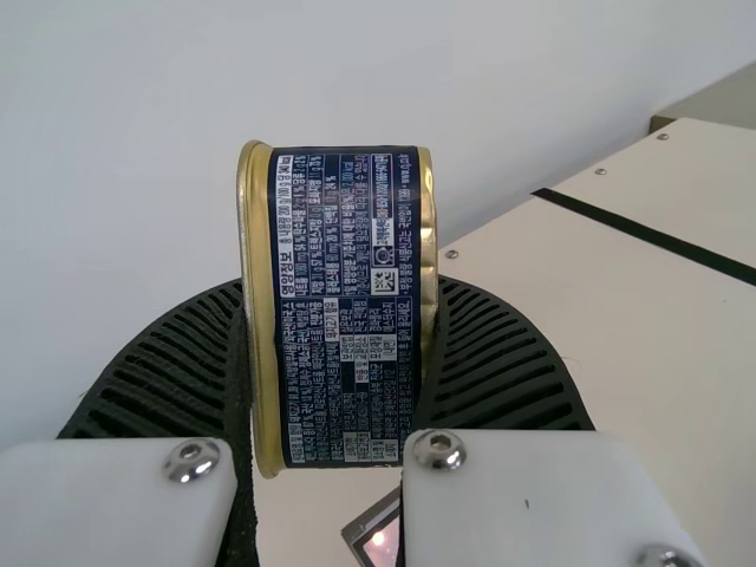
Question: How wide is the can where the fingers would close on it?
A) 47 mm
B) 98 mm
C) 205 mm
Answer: A

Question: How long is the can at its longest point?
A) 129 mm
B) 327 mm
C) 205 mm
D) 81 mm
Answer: D

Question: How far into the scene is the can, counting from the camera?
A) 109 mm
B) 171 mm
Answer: A

